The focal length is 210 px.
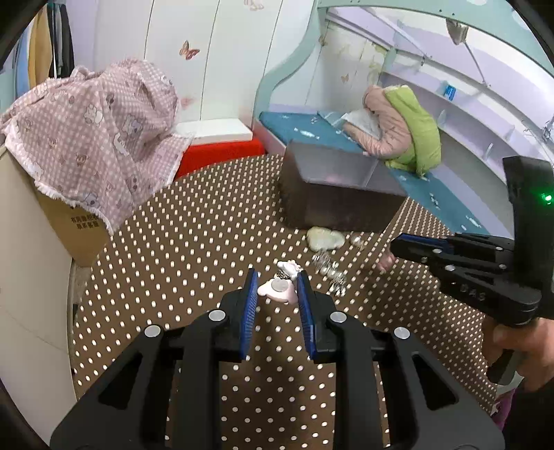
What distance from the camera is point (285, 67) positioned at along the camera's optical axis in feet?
3.90

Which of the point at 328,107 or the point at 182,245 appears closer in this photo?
the point at 182,245

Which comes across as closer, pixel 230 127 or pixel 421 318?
pixel 421 318

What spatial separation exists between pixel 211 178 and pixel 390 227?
0.27 meters

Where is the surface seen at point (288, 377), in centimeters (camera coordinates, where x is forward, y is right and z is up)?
(12.9, 0.8, -11.7)

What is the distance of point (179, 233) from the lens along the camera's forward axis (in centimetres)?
20.7

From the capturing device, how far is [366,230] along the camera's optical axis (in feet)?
0.85

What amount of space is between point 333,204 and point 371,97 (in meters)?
1.41

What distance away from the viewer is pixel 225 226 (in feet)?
0.74

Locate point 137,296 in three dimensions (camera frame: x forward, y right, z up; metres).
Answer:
(0.148, -0.121, -0.064)

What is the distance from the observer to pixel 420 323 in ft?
0.57

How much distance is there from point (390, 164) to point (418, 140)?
259mm

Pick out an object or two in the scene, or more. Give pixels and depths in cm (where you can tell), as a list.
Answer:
- pink patterned cloth (97, 138)
- dotted tablecloth (173, 242): 20.0 cm
- pink cloud-shaped charm (277, 291): 11.9 cm

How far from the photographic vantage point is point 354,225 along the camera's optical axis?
24.9 cm

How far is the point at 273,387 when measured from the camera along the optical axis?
0.12m

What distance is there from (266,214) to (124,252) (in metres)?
0.17

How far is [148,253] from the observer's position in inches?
7.13
